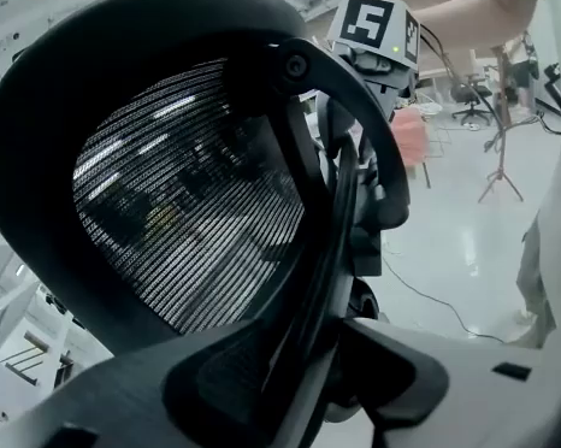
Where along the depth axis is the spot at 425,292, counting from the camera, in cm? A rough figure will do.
85cm
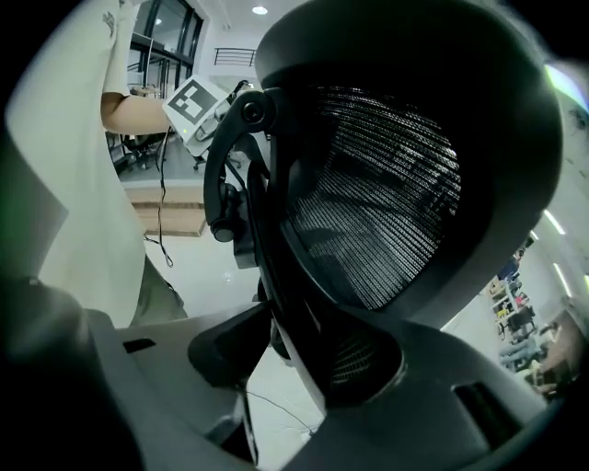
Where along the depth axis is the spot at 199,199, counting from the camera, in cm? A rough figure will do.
143cm
